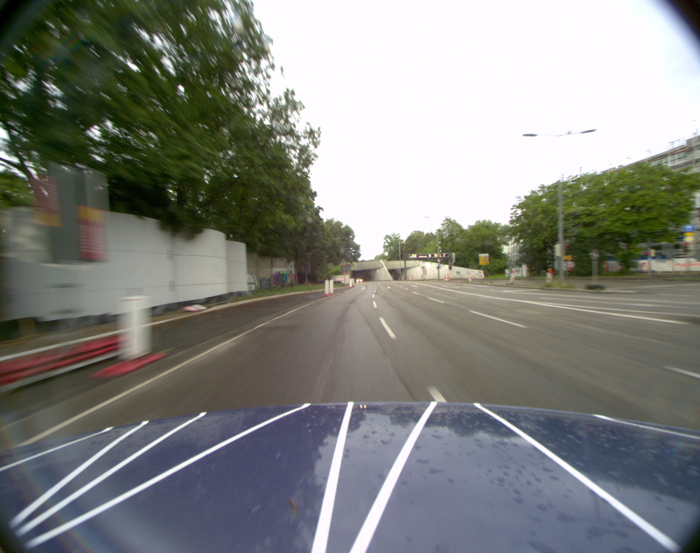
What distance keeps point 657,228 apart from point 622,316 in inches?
1310

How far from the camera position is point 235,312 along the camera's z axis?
1185cm

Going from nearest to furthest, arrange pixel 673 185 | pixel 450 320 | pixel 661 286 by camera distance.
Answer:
pixel 450 320, pixel 661 286, pixel 673 185

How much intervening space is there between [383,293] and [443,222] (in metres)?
65.0

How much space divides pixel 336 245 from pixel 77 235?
3870 centimetres

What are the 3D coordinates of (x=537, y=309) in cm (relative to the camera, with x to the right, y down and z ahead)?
(752, 120, 995)

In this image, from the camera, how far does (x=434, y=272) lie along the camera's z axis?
7554 centimetres

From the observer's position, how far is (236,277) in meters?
18.1

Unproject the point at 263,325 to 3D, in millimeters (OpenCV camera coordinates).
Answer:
(-3076, 1610, 8587)

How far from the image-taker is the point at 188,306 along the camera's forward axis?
1202cm

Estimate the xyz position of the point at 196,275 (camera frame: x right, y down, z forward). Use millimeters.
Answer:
(-7974, -221, 12661)

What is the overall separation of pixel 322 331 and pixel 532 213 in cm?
4364

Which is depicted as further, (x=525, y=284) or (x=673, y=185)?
(x=673, y=185)

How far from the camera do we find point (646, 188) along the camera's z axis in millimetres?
27882

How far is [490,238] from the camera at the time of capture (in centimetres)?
5907

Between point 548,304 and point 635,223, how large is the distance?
32.0m

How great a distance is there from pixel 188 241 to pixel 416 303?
12143 millimetres

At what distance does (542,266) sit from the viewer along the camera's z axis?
41.2 m

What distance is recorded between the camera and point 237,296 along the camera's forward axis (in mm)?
17853

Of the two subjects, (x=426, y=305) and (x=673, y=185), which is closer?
(x=426, y=305)

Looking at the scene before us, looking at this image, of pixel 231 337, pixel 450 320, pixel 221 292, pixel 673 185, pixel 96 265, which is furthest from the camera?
pixel 673 185

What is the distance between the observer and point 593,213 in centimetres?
3301

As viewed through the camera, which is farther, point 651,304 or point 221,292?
point 221,292
